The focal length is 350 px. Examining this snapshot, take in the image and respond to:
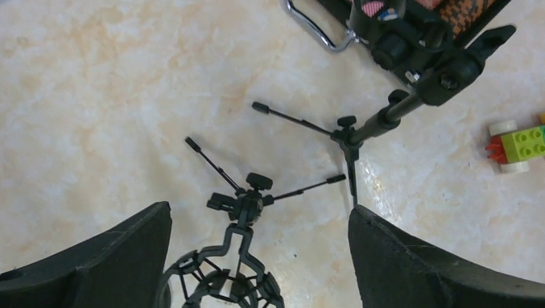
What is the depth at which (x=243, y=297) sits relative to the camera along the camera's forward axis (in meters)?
0.239

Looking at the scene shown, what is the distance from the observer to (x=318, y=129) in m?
0.419

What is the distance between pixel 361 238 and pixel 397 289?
34mm

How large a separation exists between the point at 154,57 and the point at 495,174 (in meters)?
0.453

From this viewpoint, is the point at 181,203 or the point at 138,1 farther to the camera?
the point at 138,1

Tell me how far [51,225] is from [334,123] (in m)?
0.378

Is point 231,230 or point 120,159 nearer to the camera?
point 231,230

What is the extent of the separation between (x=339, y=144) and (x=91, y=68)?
0.330 metres

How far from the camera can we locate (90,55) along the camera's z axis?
1.460 feet

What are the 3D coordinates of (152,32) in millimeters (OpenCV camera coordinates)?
(-156, -158, 450)

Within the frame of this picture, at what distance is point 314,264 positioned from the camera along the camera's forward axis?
16.58 inches

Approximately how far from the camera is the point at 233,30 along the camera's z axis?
0.452 m

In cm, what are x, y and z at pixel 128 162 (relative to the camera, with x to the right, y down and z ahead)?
(-18.2, 1.0, 43.0)

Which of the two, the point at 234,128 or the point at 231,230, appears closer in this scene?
the point at 231,230

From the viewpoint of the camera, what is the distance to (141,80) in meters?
0.443

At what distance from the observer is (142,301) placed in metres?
0.112

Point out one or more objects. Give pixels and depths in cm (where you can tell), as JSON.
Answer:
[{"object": "clip holder", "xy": [391, 20], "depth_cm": 18.4}, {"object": "ring shock mount", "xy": [224, 305]}, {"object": "multicoloured block train", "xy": [538, 139], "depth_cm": 39.6}]

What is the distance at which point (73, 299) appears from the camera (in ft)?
0.232
